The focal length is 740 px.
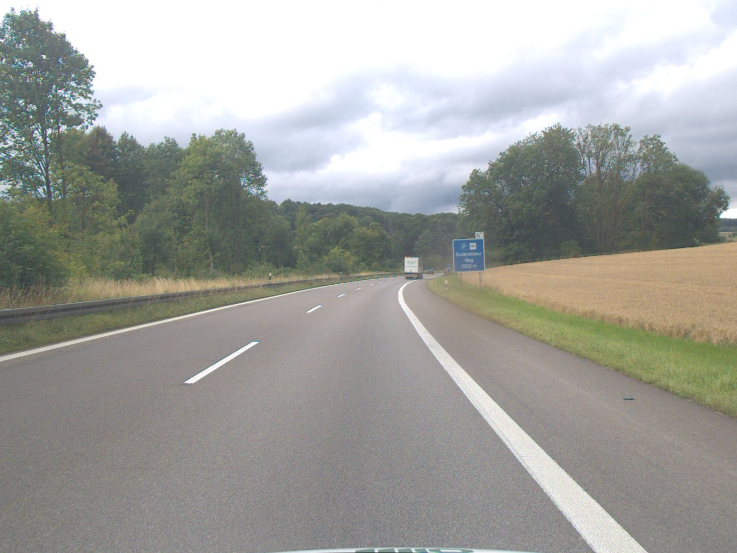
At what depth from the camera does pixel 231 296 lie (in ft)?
117

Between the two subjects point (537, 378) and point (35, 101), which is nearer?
point (537, 378)

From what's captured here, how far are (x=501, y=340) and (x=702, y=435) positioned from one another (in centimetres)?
1018

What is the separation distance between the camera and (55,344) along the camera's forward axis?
15.6 metres

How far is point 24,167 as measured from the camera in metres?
53.6

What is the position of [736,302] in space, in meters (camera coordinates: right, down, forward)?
(14.94, 1.02, 30.06)

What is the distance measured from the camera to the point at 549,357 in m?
13.6

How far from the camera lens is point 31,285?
20.6 metres

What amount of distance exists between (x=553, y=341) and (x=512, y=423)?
373 inches

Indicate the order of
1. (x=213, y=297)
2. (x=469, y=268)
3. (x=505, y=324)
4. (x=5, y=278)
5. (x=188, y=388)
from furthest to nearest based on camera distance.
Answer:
1. (x=469, y=268)
2. (x=213, y=297)
3. (x=505, y=324)
4. (x=5, y=278)
5. (x=188, y=388)

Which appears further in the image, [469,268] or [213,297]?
[469,268]

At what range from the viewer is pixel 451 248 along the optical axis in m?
71.2

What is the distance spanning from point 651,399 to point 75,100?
52.7 metres

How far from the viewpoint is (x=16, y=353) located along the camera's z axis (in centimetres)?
1394

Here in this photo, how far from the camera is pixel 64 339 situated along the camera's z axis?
1635 centimetres

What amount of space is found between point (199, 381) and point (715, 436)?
6.67m

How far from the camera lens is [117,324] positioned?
19.9 metres

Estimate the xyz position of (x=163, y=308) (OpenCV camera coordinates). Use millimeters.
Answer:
(-6885, 1017, 25023)

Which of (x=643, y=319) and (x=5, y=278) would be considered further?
(x=643, y=319)

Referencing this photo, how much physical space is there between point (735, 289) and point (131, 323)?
2838 centimetres

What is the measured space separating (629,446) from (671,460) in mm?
525

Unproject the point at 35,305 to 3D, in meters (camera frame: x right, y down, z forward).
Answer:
(-8.31, 0.69, 18.63)

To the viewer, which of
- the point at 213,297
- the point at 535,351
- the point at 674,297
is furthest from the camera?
the point at 674,297
